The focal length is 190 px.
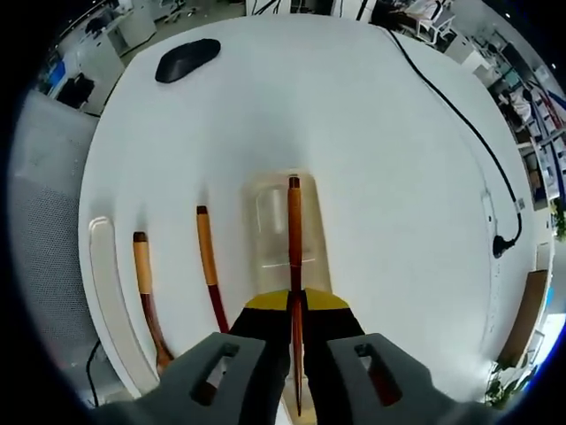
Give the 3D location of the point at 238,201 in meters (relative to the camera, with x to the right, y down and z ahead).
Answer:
(-0.043, -0.005, 0.146)

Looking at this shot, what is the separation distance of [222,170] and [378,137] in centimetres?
15.7

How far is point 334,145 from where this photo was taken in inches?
6.42

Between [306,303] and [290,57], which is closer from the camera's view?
[306,303]

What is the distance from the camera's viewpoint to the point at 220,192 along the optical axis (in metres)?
0.146

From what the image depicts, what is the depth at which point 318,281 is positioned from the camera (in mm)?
136

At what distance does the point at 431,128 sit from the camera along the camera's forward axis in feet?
0.605

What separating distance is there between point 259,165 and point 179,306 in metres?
0.143

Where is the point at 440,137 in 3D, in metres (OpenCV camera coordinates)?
(0.207, -0.096, 0.184)

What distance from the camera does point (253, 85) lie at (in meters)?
0.174

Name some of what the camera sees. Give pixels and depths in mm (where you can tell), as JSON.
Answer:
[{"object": "wooden spoon", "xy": [140, 267], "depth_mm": 122}, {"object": "thin wooden stick", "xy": [294, 230], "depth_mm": 116}, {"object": "translucent cutlery case", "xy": [267, 226], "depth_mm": 141}, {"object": "black mouse", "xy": [186, 60]}, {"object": "black cable", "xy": [484, 142]}]

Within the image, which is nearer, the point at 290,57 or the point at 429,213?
the point at 429,213

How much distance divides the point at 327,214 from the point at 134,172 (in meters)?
0.200

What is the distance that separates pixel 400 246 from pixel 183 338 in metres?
0.215

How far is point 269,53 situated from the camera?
192mm

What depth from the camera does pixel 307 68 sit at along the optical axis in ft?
0.614

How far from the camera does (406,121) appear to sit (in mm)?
181

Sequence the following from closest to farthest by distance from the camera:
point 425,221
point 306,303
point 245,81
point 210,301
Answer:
point 306,303 → point 210,301 → point 425,221 → point 245,81
